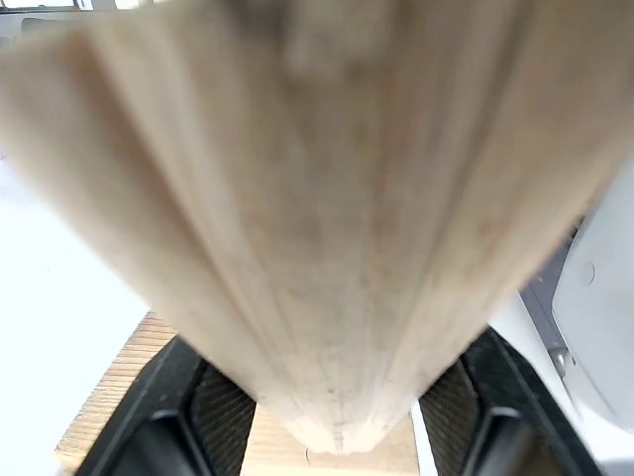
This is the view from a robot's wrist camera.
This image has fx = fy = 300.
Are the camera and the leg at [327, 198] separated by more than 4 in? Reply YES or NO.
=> NO
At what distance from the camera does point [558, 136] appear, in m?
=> Somewhere near 0.036 m.
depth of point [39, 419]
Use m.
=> Point [39, 419] sits about 0.223 m away.
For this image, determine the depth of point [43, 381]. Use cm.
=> 24.6 cm or so.
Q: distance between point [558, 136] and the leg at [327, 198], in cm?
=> It comes to 2.8 cm.
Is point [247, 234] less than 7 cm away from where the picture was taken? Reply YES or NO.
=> YES
